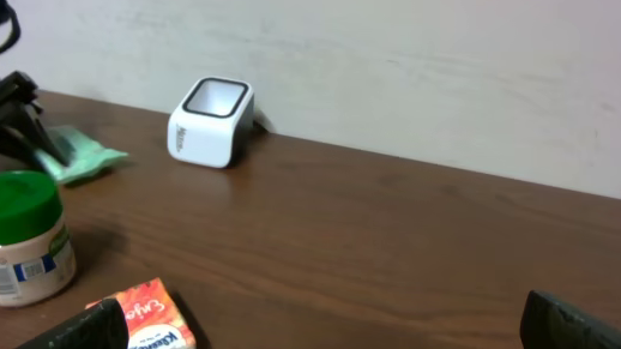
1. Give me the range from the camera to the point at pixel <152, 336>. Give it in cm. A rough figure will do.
~24 centimetres
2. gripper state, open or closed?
It's open, with the two tips far apart.
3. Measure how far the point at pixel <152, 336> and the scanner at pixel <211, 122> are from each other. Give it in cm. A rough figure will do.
~30 centimetres
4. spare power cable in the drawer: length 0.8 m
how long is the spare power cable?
The spare power cable is 0.8 m long.
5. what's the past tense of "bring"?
Brought
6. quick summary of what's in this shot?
A dark brown tabletop against a pale wall, with a green-lidded jar, a white boxy device with a dark window, a mint-green packet and an orange-red item, plus black gripper tips at the lower corners.
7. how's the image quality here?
Evenly lit, slightly soft
